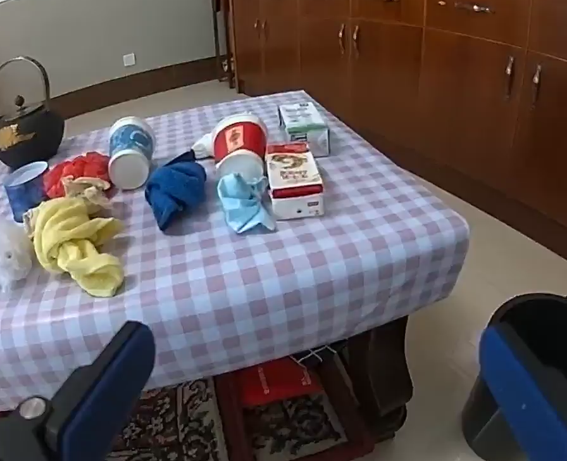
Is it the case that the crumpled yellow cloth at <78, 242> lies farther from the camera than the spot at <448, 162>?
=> No
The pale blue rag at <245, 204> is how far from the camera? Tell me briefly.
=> 35.8 cm from the camera.
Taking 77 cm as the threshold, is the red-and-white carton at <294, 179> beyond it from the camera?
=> No
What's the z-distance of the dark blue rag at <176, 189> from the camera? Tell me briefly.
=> It's 36.8 cm away.
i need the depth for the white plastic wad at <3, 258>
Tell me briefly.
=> It's roughly 29.0 cm from the lens.
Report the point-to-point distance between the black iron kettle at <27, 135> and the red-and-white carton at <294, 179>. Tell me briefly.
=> Roughly 47.0 cm.
